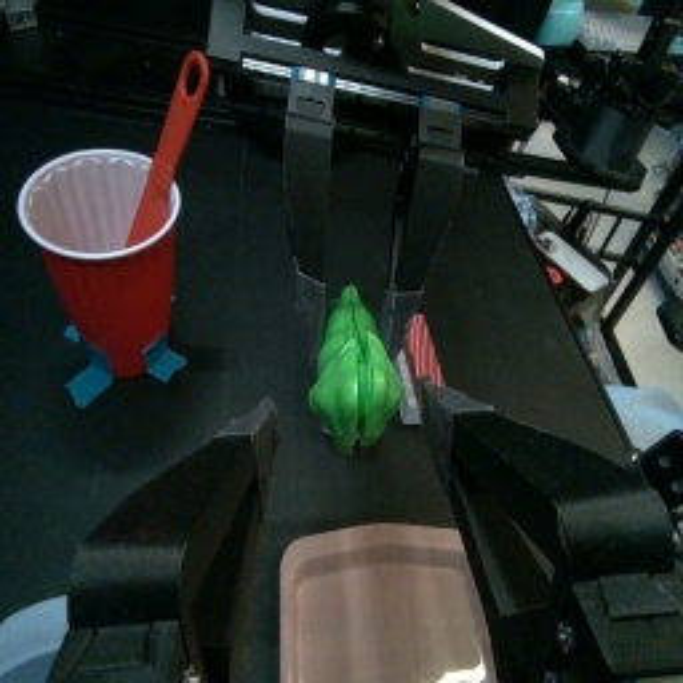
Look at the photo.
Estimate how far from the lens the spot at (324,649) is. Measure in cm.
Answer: 29.5 cm, roughly.
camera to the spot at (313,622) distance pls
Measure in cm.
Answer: Roughly 30.3 cm.
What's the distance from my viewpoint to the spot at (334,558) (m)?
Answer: It's roughly 0.324 m from the lens.
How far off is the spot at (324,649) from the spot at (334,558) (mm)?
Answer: Roughly 48 mm.
